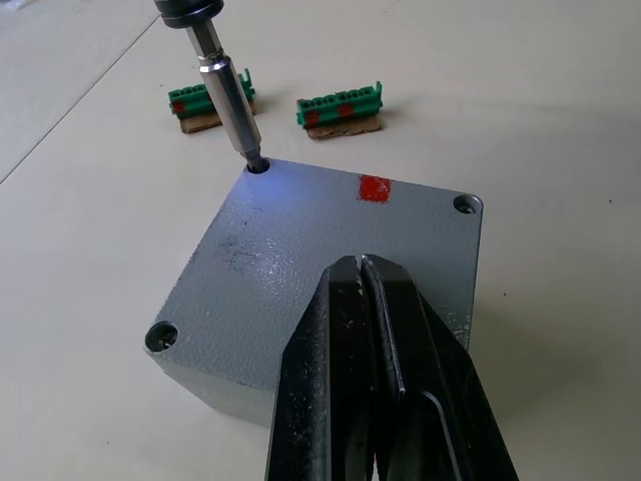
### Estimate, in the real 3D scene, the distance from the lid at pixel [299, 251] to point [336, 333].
4.6 cm

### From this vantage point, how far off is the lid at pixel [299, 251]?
10.9 cm

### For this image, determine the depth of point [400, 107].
22.5 cm

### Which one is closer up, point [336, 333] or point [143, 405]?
point [336, 333]

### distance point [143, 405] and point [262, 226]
7.7 cm

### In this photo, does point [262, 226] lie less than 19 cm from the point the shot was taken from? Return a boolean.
true

